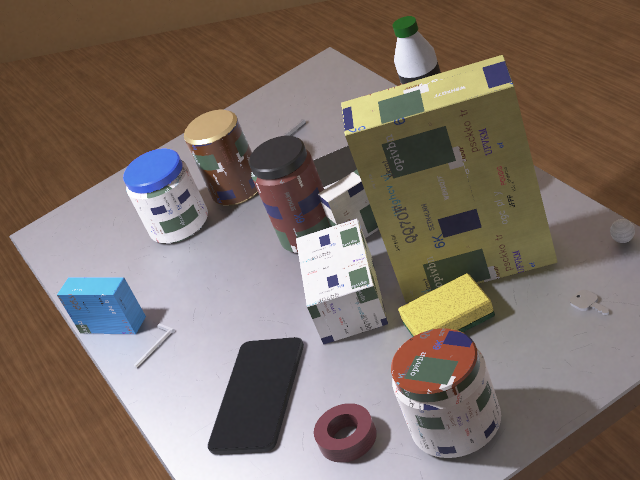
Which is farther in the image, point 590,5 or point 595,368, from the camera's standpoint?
point 590,5

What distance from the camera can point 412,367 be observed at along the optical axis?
1.069 metres

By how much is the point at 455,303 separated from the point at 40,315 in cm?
188.4

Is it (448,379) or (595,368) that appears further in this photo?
(595,368)

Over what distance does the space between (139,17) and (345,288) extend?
2875 mm

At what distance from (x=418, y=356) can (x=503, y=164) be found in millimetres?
229

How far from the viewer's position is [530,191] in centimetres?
119.6

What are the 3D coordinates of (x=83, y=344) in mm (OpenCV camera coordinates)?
(-289, 128, 1409)

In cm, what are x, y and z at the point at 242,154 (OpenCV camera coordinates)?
(-10.1, -11.1, 150.1)

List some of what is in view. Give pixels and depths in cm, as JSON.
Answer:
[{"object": "box", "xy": [450, 177], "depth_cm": 118.1}]

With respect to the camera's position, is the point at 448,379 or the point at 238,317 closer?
the point at 448,379

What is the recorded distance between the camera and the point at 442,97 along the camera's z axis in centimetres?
114.1

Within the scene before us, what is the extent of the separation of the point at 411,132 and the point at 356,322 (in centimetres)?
23.3

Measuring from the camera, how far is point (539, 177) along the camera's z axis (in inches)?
54.34

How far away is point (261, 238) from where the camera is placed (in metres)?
1.461

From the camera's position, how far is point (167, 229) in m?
1.492

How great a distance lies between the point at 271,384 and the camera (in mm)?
1239

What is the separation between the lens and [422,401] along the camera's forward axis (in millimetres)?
1050
